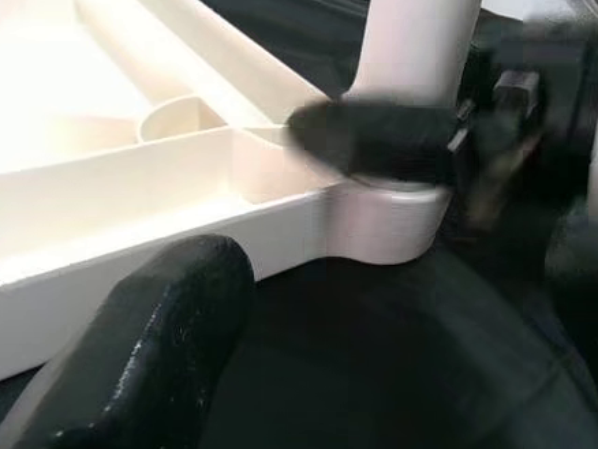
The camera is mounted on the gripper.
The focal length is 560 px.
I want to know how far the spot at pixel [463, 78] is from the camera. 7.0 in or so.
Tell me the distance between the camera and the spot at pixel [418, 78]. Maybe 6.9 in.
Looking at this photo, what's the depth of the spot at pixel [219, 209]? 8.9 in.
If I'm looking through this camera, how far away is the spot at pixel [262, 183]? Looks like 8.6 in.
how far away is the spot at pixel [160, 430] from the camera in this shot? Roughly 2.6 in from the viewpoint.
